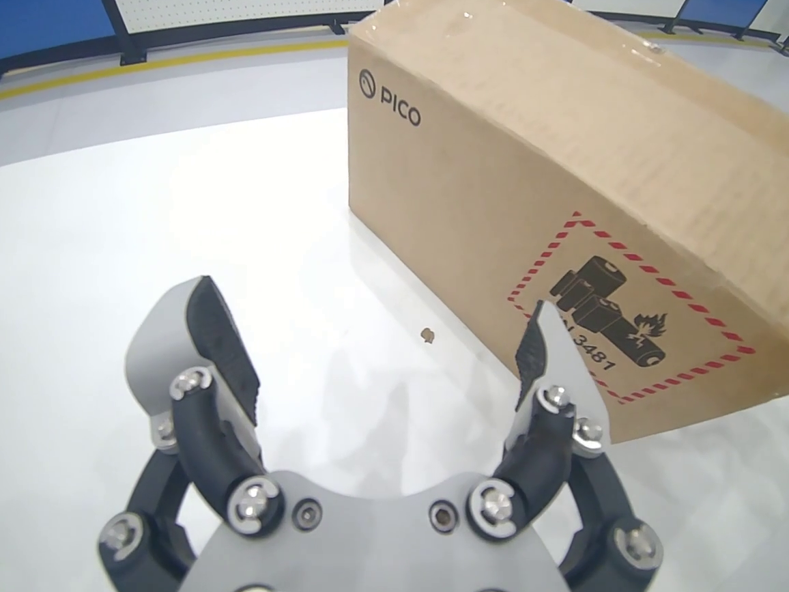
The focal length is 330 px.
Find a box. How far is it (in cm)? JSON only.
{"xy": [544, 198], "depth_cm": 16.6}
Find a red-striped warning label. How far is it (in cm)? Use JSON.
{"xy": [630, 328], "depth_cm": 16.3}
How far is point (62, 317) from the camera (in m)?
0.261
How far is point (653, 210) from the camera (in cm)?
13.5
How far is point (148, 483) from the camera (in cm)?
7.1
